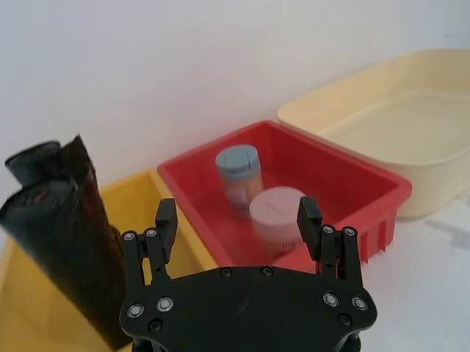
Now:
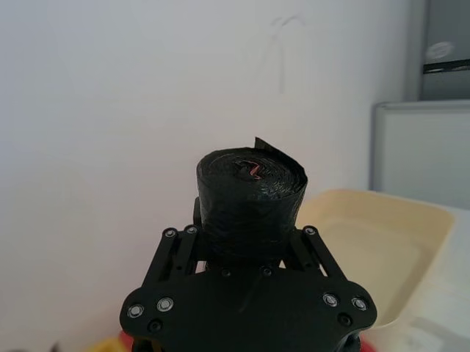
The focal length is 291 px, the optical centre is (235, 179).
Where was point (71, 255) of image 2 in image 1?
[115, 101]
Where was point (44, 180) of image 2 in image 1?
[78, 19]
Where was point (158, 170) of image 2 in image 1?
[194, 17]
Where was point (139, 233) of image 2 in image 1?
[178, 87]
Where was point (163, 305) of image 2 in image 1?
on the gripper
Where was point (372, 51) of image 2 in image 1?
out of view
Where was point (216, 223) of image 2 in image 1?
on the gripper
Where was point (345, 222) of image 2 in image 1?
[425, 95]
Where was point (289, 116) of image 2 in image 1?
out of view
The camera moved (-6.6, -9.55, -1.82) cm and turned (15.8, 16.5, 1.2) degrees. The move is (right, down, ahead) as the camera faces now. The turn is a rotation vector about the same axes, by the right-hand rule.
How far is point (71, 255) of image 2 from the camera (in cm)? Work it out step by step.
Match in image 1: (115, 101)
Lens distortion: small
Corrected for the turn = (115, 101) rotated by (-15.8, -16.5, -1.2) degrees = (6, 181)
Parallax in y = 181 − 255 = -74 px
Pixels from centre = 181 − 179 = 2 px
Depth = (focal length × move down − pixels from centre × move ahead) / parallax = (291 × (-9.55) − 2 × (-1.82)) / (-74) = (-2779.05 − (-3.64)) / (-74) = -2775.41 / (-74) = 37.5 cm
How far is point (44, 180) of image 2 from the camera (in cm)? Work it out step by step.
Match in image 1: (78, 19)
Lens distortion: small
Corrected for the turn = (78, 19) rotated by (-15.8, -16.5, -1.2) degrees = (-28, 94)
Parallax in y = 94 − 180 = -86 px
Pixels from centre = 94 − 179 = -85 px
Depth = (focal length × move down − pixels from centre × move ahead) / parallax = (291 × (-9.55) − (-85) × (-1.82)) / (-86) = (-2779.05 − 154.7) / (-86) = -2933.75 / (-86) = 34.1 cm
